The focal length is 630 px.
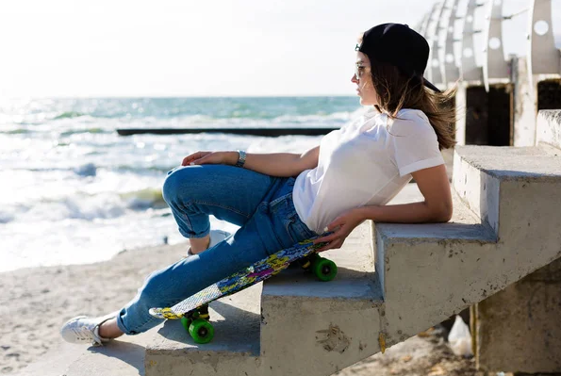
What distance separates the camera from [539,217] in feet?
6.28

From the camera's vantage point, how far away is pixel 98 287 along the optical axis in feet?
18.7

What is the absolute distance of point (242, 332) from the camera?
224cm

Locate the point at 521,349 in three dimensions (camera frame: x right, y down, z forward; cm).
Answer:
(122, 81, 318)

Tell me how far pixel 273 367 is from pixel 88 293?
12.8ft

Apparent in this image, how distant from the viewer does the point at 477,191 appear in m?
2.37

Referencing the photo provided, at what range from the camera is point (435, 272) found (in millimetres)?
1964

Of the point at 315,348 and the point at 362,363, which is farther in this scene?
the point at 362,363

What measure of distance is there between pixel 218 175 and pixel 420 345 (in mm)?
2727

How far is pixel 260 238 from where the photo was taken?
88.9 inches

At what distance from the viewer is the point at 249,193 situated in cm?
243

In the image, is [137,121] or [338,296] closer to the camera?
[338,296]

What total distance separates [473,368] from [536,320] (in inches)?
40.9

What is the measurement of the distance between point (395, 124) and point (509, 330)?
5.41 ft

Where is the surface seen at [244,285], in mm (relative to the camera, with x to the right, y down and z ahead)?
(-119, 322, 2094)

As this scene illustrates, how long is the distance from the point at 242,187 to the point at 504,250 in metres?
0.98

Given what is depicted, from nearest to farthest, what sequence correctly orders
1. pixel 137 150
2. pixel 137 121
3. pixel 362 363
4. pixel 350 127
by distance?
pixel 350 127
pixel 362 363
pixel 137 150
pixel 137 121

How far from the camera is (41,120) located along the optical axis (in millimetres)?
44138

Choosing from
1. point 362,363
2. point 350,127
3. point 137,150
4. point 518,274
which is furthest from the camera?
point 137,150

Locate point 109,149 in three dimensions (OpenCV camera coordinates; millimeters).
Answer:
(-6582, -1491, 24333)

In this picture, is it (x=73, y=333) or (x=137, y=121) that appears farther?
(x=137, y=121)

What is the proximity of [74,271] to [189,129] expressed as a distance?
75.5 feet

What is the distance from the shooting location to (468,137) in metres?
5.95
